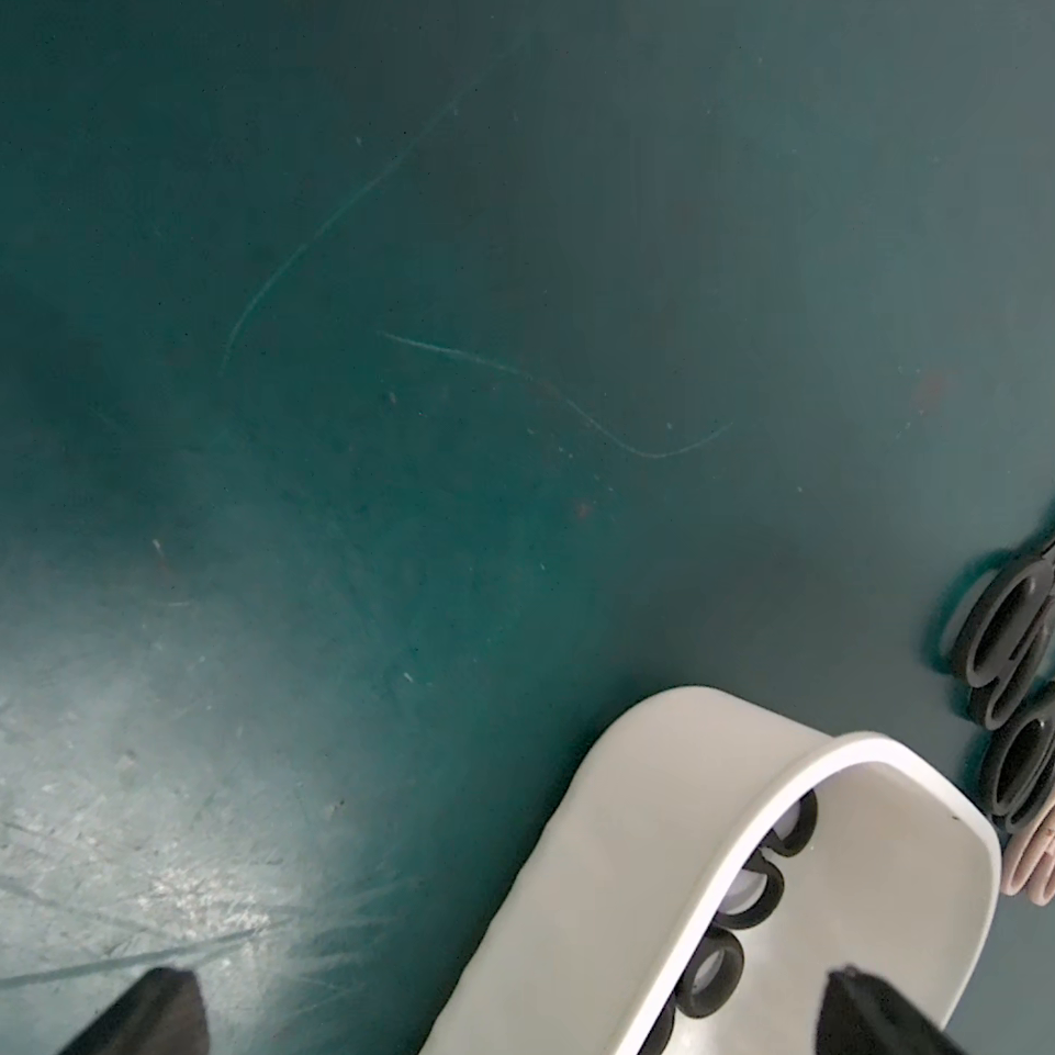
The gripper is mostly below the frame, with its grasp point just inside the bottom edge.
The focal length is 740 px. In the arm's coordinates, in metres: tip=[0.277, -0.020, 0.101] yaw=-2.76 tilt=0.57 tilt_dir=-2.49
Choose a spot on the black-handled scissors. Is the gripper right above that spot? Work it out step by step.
Black-handled scissors: pixel (1011, 623)
Spot straight below the gripper: (304, 723)
Gap right in the image ≈ 0.307 m
Gap up in the image ≈ -0.034 m, ignoring height (the point only appears above the landing spot because of the viewpoint)
Image right, in the arm's axes = (cos(yaw), sin(yaw)) = (cos(-2.76), sin(-2.76)) = (-0.928, -0.372)
Image up, in the arm's axes = (-sin(yaw), cos(yaw)) = (0.372, -0.928)
Move = gap right × image right + gap up × image up = 0.307 × (-0.928, -0.372) + (-0.034) × (0.372, -0.928) = (-0.298, -0.083) m
Goal = tip + move = (0.277, -0.020) + (-0.298, -0.083) = (-0.021, -0.103) m
Distance to move = √((-0.298)² + (-0.083)²) = 0.309 m
Lined up (within 0.02 m)? 0.309 ≥ 0.02, so no
